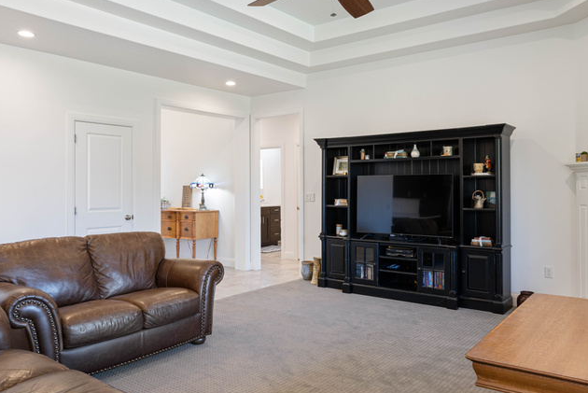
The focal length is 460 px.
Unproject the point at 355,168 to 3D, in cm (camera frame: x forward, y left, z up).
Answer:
(571, -77, 35)

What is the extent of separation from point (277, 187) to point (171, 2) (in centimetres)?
565

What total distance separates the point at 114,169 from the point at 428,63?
3.86 m

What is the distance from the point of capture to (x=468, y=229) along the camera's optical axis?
16.0 feet

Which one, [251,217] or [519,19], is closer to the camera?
[519,19]

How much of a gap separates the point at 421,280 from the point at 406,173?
1267 millimetres

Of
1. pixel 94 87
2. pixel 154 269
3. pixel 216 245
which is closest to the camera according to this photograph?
pixel 154 269

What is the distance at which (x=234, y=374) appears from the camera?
120 inches

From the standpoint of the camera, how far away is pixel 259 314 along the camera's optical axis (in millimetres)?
4518

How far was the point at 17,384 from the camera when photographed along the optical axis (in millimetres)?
1893

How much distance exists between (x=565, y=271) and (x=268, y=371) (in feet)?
10.5

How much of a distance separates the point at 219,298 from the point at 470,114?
3.50m

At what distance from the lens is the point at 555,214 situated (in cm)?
450

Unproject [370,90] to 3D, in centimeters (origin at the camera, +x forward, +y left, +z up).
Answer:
(583, -98, 135)

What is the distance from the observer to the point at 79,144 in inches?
202

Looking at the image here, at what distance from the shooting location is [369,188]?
5.41 metres

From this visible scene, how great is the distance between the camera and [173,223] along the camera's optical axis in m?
7.56

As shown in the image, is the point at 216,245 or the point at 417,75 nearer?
the point at 417,75

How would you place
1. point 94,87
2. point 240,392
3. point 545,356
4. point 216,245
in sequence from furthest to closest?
1. point 216,245
2. point 94,87
3. point 240,392
4. point 545,356

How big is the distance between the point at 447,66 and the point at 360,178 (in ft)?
5.30

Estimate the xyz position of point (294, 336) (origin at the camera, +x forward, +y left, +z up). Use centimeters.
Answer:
(383, -1, -118)

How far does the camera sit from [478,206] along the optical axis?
476cm

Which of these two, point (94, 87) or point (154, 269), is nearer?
point (154, 269)
